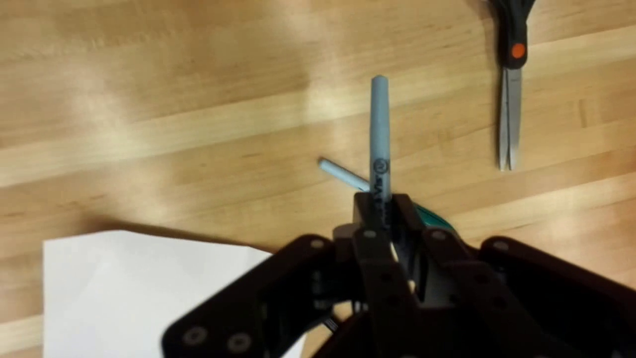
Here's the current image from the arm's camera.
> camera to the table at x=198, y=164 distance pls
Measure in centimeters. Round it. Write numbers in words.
twenty-eight centimetres
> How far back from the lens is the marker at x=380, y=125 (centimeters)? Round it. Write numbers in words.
seventeen centimetres
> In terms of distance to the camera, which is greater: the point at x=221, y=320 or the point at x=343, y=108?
the point at x=343, y=108
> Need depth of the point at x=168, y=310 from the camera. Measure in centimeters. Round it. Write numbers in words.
thirty centimetres
